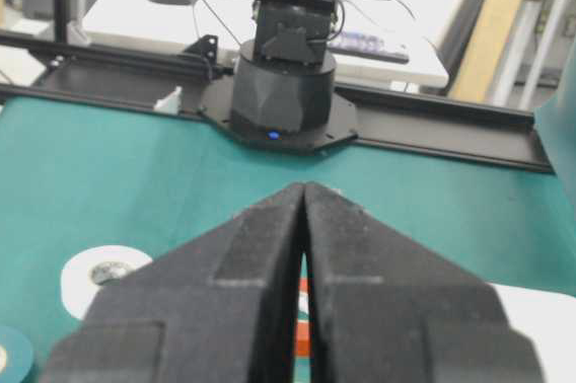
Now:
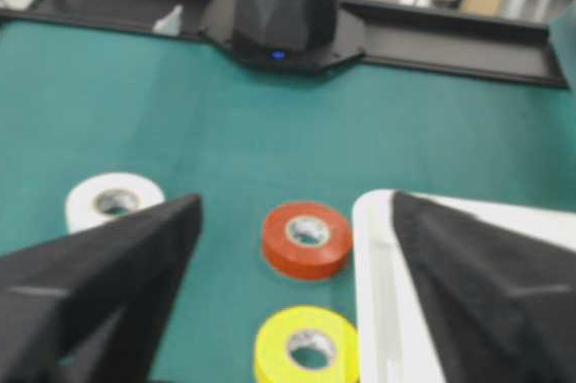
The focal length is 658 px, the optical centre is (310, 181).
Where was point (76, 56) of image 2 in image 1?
[77, 131]
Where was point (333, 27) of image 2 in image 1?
[327, 110]
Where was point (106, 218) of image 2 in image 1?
[99, 289]
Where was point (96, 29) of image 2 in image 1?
[98, 107]
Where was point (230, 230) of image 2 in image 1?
hidden
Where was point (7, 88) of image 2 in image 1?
[9, 160]
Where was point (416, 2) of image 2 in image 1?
[406, 89]
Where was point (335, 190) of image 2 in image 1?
hidden
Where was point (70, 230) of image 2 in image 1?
[64, 302]
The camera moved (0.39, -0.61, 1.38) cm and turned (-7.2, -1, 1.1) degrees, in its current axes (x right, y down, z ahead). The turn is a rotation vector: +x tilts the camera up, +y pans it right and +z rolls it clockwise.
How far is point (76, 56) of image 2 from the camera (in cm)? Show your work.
In image 1: (77, 131)
Lens distortion: small
With the camera's turn undone = (77, 131) rotated by (7.2, 1, -1.1) degrees = (84, 52)
Disparity in x = 84 − 76 = 8 px, too small to triangulate
Depth ≈ 71.3 cm
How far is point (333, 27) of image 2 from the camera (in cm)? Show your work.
In image 1: (327, 110)
Lens distortion: small
With the camera's turn undone = (327, 110) rotated by (7.2, 1, -1.1) degrees = (337, 24)
Disparity in x = 337 − 333 = 4 px, too small to triangulate
Depth ≈ 77.4 cm
